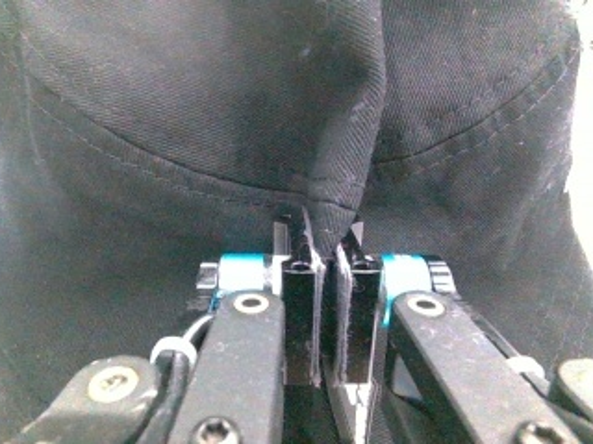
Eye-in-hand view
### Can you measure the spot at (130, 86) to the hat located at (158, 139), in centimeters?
Around 1.5 centimeters.

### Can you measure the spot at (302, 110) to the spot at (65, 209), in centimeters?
Around 7.4 centimeters.

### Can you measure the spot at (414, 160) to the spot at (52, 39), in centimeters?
Around 10.6 centimeters.

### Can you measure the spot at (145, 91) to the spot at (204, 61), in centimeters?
Around 1.7 centimeters.

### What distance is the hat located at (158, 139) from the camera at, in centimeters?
Around 9.9 centimeters.

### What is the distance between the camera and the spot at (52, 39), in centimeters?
Around 9.7 centimeters.

